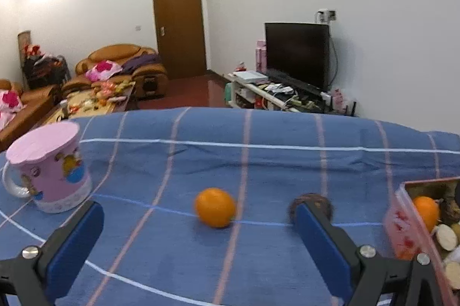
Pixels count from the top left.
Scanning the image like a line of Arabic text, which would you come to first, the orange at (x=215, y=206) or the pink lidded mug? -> the orange
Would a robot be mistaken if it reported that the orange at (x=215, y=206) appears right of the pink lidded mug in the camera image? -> no
